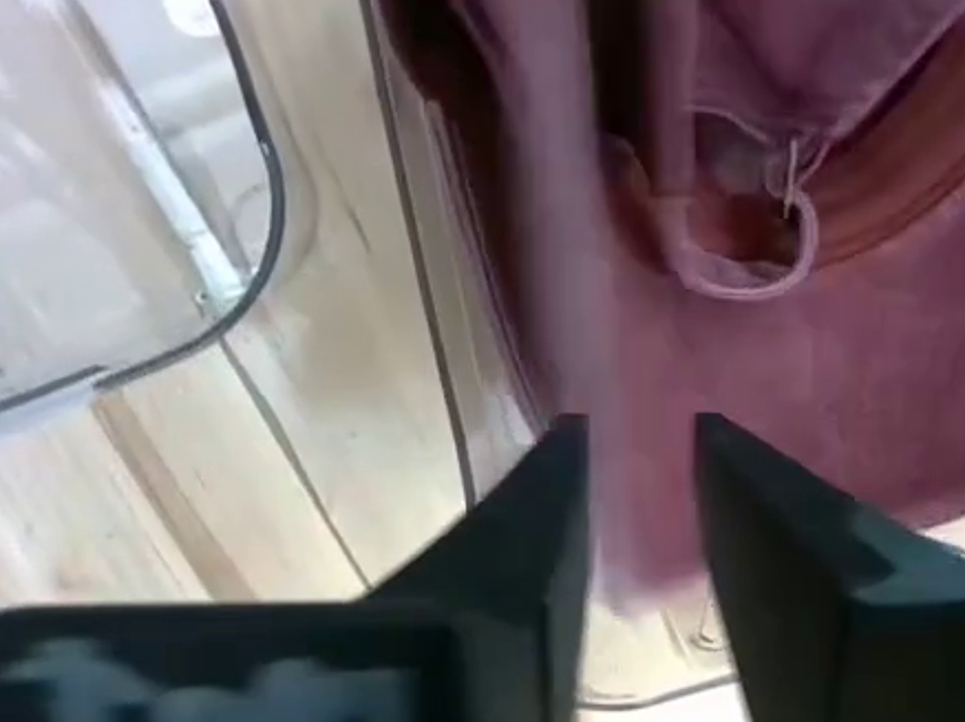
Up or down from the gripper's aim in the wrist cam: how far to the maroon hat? Up: 4.1 centimetres.
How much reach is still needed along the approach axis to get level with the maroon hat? 10.3 centimetres.
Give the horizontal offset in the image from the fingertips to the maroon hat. Right: 3.9 centimetres.
